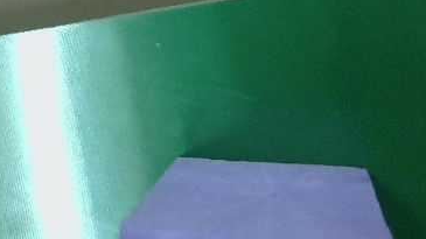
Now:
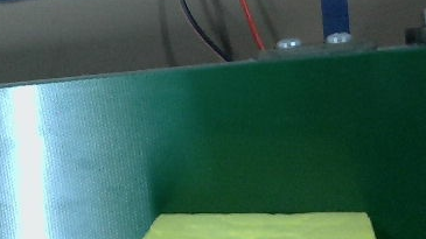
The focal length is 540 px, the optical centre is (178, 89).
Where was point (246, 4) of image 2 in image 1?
out of view
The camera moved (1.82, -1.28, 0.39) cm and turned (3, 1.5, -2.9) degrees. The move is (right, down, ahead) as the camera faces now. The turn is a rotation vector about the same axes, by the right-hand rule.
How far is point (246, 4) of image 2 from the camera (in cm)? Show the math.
In image 1: out of view, so can't triangulate
Estimated depth ≈ 22.4 cm
